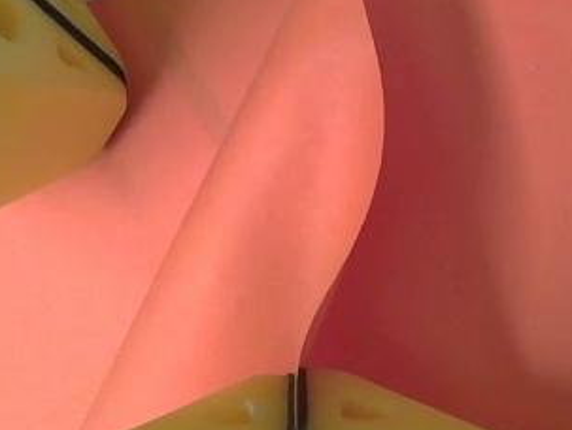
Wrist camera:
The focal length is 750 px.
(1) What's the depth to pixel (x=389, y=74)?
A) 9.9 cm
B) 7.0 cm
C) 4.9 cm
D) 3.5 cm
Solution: A)
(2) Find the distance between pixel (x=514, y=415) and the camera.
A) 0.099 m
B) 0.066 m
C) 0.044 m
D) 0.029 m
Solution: A)
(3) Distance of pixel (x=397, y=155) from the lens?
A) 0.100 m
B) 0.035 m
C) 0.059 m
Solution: A)
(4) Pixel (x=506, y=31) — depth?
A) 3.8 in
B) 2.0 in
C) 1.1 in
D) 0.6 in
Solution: A)
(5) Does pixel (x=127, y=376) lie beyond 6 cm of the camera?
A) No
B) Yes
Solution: B)
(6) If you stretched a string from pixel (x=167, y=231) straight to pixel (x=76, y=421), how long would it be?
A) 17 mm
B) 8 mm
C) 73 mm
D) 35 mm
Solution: D)
